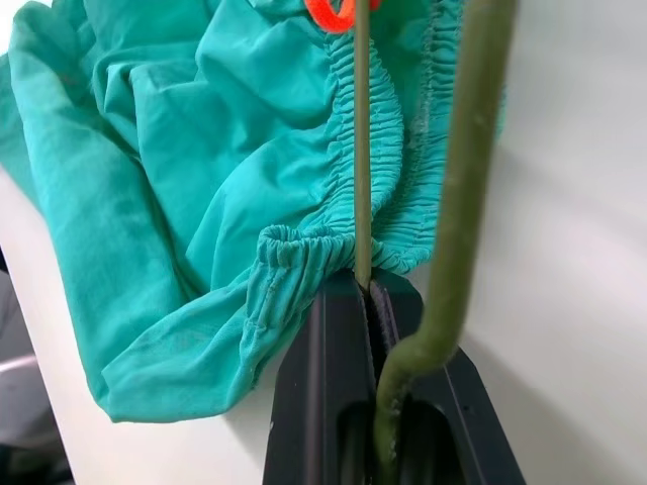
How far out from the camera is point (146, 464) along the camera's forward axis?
0.139 m

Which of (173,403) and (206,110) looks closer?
(173,403)

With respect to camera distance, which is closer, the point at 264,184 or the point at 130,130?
the point at 264,184

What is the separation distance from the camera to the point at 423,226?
0.340 feet

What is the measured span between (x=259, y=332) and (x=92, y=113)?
0.499 feet

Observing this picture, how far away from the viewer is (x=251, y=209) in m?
0.116

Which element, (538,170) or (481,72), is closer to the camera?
(481,72)

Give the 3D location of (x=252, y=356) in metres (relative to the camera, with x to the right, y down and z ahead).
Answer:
(-0.015, 0.025, 0.088)

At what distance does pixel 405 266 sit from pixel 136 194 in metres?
0.108

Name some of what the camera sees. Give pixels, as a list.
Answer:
- hanger [446, 293]

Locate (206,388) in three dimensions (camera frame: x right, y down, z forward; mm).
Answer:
(-28, 36, 97)

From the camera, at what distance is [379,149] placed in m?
0.106

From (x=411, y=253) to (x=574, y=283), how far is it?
6.8 cm

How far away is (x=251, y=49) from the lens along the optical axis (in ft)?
0.438

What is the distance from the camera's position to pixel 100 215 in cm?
14.4

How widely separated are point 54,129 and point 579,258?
0.681 feet

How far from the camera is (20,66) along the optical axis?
0.609 feet

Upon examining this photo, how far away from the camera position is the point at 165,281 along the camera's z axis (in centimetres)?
13.0
